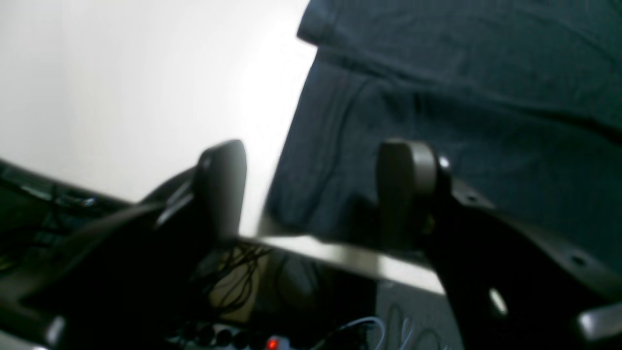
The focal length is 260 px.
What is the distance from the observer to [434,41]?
19.0 centimetres

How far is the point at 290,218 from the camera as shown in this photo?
0.119 metres

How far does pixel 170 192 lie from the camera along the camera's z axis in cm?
7.5

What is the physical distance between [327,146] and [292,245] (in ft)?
0.174

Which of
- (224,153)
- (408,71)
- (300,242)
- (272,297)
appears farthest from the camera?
(272,297)

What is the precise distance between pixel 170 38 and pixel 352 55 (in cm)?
10.4

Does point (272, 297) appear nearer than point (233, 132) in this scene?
No

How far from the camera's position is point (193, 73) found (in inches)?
5.49

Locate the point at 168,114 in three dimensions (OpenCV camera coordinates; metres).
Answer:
(-0.071, -0.031, 0.128)

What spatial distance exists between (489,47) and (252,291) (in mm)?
796

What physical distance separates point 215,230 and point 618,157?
0.876 ft

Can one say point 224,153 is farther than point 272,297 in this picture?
No

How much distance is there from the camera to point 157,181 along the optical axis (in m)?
0.115

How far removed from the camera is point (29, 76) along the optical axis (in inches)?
4.80

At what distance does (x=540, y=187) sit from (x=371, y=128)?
4.33 inches

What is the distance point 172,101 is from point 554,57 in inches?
11.33

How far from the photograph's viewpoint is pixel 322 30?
16.6 centimetres

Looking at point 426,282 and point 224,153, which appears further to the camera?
point 426,282

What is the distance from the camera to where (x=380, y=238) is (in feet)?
0.412

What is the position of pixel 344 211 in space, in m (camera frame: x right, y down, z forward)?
(0.014, 0.016, 0.127)

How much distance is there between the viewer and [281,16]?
0.550 feet

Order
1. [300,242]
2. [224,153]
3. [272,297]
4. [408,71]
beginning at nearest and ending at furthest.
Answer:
[224,153], [300,242], [408,71], [272,297]

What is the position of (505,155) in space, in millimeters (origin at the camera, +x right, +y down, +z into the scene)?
(117, -14, 161)
